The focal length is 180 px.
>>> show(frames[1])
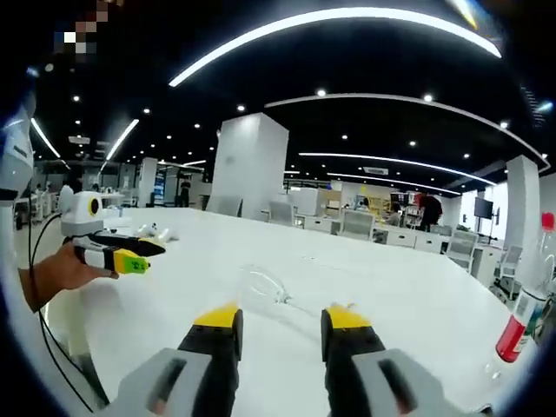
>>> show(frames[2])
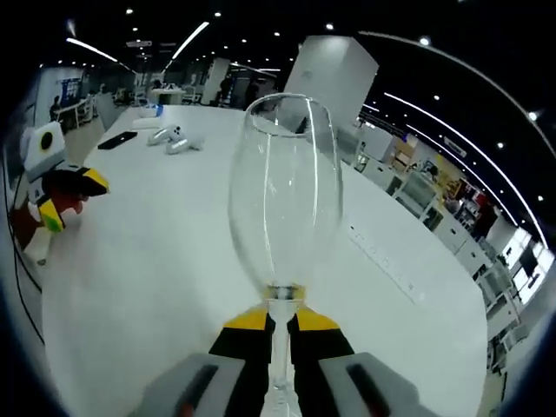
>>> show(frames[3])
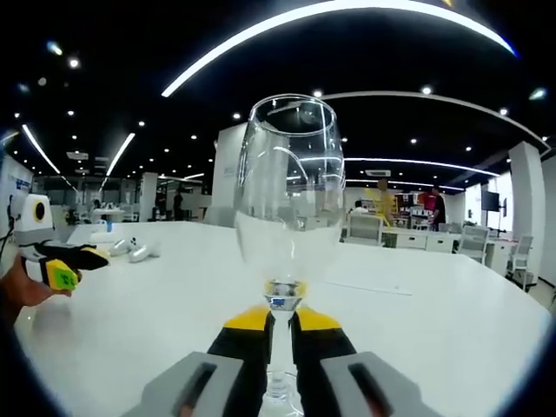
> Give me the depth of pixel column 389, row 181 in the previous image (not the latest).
1.9 metres
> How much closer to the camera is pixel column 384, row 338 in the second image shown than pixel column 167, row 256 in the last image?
0.3 metres
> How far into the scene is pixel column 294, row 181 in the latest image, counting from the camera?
0.1 metres
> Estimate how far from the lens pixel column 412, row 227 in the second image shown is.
0.6 metres
